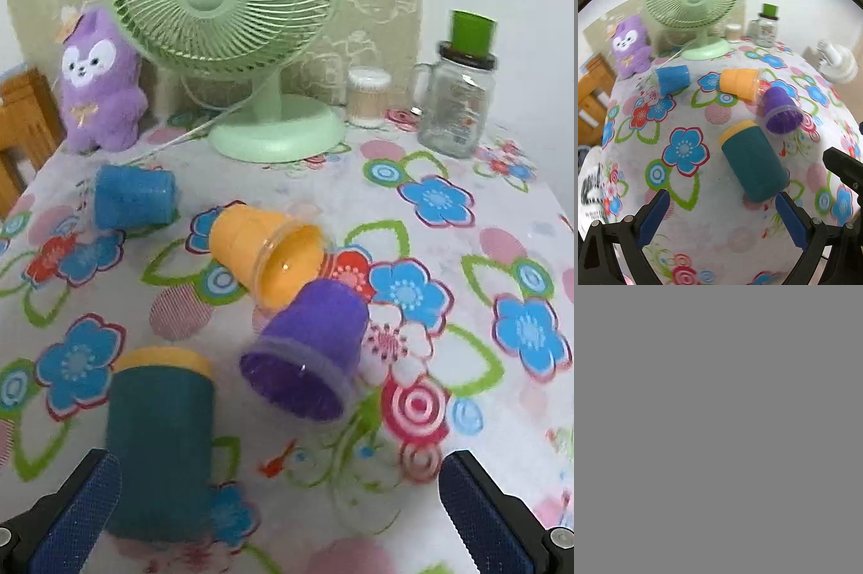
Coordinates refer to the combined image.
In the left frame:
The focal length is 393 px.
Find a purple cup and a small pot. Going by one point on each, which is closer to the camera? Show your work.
Purple cup: pixel (308, 354), depth: about 19.8 cm
Small pot: pixel (369, 96), depth: about 42.1 cm
Depths: 19.8 < 42.1
Answer: purple cup
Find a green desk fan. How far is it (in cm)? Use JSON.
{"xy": [244, 36], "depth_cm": 26.4}
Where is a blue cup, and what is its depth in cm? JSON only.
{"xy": [133, 198], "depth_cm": 33.2}
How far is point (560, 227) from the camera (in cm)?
35.0
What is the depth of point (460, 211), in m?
0.361
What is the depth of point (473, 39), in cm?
29.1
